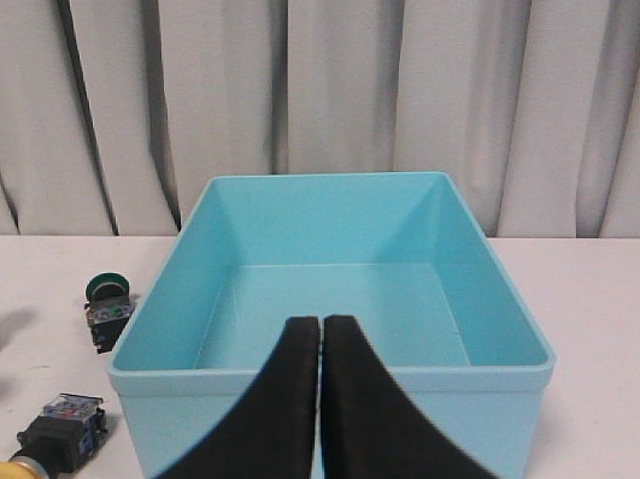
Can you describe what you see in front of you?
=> I see an empty light blue bin on a pale table, with a pleated curtain behind it. To its left are two dark objects, one with a green round part and one with a yellow part at the edge of the view. My dark gripper fingers reach up from the bottom of the view.
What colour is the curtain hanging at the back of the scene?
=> The curtain is a light grey.
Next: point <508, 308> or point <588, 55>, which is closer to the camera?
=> Point <508, 308>.
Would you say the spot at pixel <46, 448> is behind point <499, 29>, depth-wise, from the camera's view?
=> No.
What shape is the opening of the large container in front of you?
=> Roughly rectangular
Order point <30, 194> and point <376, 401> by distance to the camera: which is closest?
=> Point <376, 401>.
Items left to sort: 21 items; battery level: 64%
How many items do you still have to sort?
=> 21 items
